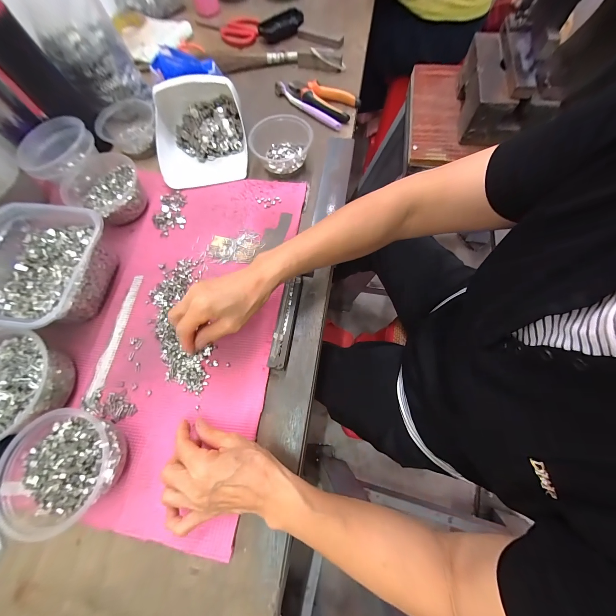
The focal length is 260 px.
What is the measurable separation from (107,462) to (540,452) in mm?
411

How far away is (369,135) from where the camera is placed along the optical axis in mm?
1254

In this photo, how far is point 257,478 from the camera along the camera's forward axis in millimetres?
260

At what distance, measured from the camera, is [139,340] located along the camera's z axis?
37.0 cm

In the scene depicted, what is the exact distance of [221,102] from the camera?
481 millimetres

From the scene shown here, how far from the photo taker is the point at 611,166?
0.596ft

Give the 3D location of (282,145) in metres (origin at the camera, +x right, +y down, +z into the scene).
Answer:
(-0.047, -0.300, 0.476)

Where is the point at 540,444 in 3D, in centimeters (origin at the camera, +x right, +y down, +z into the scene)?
(17.1, 10.0, 19.0)

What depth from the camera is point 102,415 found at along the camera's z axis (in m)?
0.336

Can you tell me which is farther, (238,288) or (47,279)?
(47,279)

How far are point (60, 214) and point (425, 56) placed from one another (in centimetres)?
133.1

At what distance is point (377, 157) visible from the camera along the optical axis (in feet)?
2.689

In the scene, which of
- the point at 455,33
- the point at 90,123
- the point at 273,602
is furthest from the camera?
the point at 455,33

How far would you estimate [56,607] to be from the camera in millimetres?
284

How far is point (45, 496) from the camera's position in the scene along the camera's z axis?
0.277 metres

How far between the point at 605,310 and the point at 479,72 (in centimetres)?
55.0

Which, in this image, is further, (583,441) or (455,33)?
(455,33)

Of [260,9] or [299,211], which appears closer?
[299,211]

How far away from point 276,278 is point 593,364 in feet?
0.856

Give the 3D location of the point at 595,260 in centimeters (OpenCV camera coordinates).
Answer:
(19.9, -3.3, 17.9)

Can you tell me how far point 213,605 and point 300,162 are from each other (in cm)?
60.2

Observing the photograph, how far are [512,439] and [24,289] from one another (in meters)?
0.618

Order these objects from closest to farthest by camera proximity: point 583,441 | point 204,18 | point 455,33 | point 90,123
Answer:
point 583,441 < point 90,123 < point 204,18 < point 455,33
